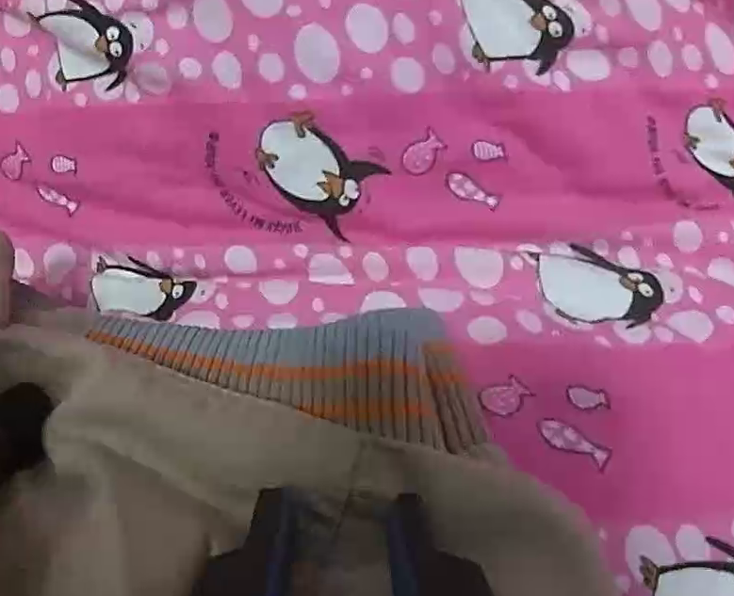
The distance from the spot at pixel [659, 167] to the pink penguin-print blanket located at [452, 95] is 9.3 cm.
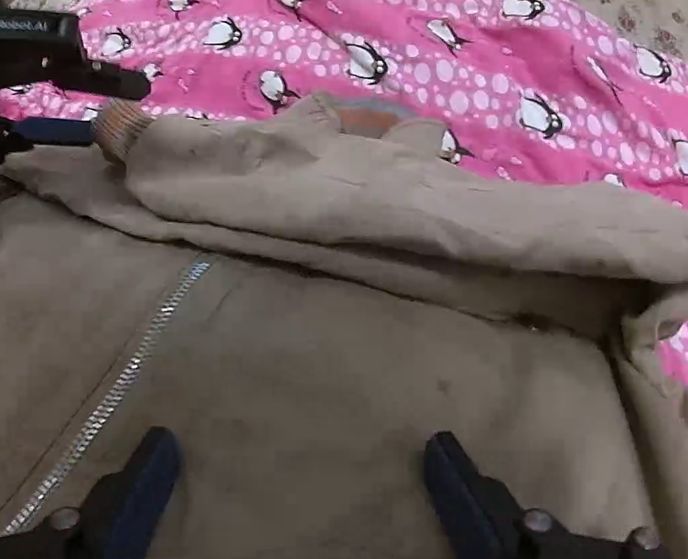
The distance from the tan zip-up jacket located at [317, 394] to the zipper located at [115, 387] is 6.2 cm.
